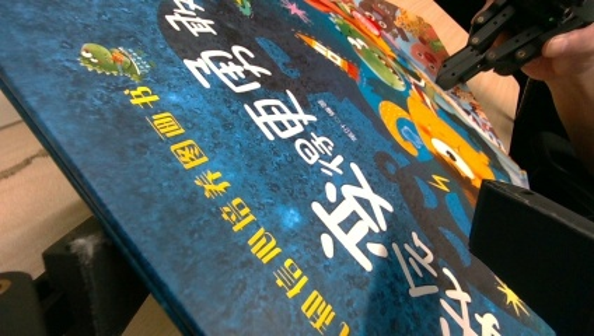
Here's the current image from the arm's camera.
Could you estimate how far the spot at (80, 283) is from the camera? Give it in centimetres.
Roughly 5.3 centimetres.
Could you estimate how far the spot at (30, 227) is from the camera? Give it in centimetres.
Roughly 12.8 centimetres.
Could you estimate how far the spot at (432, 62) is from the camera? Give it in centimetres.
Roughly 32.3 centimetres.
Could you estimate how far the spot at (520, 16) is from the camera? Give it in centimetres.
Roughly 27.2 centimetres.
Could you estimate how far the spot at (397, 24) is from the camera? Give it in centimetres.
Roughly 33.3 centimetres.
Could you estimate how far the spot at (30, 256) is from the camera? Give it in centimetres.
Roughly 12.3 centimetres.
